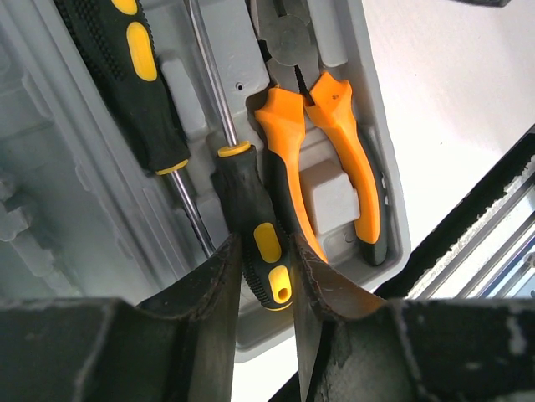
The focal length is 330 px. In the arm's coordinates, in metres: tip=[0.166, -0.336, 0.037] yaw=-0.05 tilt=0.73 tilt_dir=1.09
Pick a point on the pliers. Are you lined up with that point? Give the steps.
Pliers: at (281, 21)
Where the gripper would land if it went straight down: (265, 242)
Gap right in the picture ≈ 0.008 m
Gap up in the picture ≈ 0.094 m
Picture right, in the arm's axes = (cos(yaw), sin(yaw)) = (cos(-0.05), sin(-0.05)) = (0.999, -0.050)
Picture up, in the arm's axes = (-sin(yaw), cos(yaw)) = (0.050, 0.999)
Move = gap right × picture right + gap up × picture up = 0.008 × (0.999, -0.050) + 0.094 × (0.050, 0.999) = (0.013, 0.094) m
Goal = tip + move = (0.166, -0.336) + (0.013, 0.094) = (0.179, -0.242) m
Length of the move = √(0.013² + 0.094²) = 0.095 m
Lined up (within 0.02 m)? 0.095 ≥ 0.02, so no
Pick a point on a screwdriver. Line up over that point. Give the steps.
Screwdriver: at (109, 29)
Where the gripper would land if it went straight down: (265, 242)
Gap right in the picture ≈ -0.056 m
Gap up in the picture ≈ 0.083 m
Picture right, in the arm's axes = (cos(yaw), sin(yaw)) = (cos(-0.05), sin(-0.05)) = (0.999, -0.050)
Picture up, in the arm's axes = (-sin(yaw), cos(yaw)) = (0.050, 0.999)
Move = gap right × picture right + gap up × picture up = -0.056 × (0.999, -0.050) + 0.083 × (0.050, 0.999) = (-0.052, 0.086) m
Goal = tip + move = (0.166, -0.336) + (-0.052, 0.086) = (0.114, -0.250) m
Length of the move = √((-0.052)² + 0.086²) = 0.100 m
Lined up before the move (within 0.02 m)? 0.100 ≥ 0.02, so no
